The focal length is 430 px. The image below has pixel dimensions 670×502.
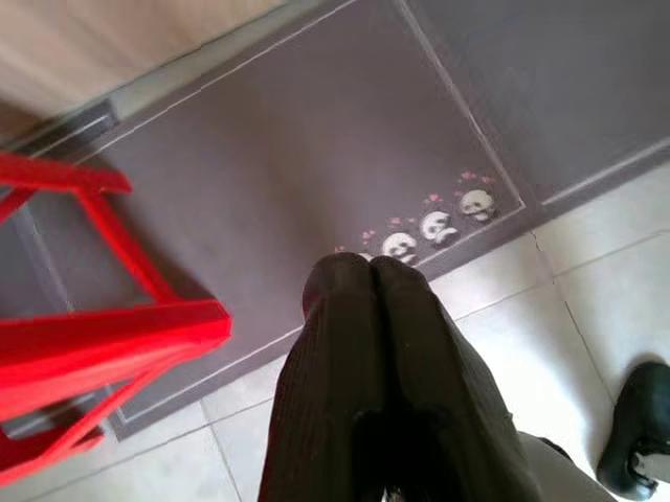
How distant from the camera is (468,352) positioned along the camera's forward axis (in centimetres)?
6.7

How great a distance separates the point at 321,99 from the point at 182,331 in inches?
15.29

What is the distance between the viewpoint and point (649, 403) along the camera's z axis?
58.9 centimetres

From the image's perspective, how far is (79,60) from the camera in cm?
56.6

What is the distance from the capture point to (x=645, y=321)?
0.607 metres

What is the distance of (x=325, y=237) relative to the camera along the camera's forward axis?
0.641m

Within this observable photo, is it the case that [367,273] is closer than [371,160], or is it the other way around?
[367,273]

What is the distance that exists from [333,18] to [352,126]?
170mm

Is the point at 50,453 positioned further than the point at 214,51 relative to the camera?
No

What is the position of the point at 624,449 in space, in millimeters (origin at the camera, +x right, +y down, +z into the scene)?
(401, 288, 593)

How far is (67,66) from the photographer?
57.0 centimetres

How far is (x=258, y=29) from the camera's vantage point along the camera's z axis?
25.86 inches

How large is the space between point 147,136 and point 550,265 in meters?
0.646

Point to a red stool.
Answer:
(84, 335)

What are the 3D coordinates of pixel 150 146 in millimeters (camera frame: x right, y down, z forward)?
(-298, -155, 665)

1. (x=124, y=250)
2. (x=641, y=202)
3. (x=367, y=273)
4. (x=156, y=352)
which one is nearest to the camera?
(x=367, y=273)

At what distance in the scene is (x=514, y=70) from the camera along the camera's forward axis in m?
0.629

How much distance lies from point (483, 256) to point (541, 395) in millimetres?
219
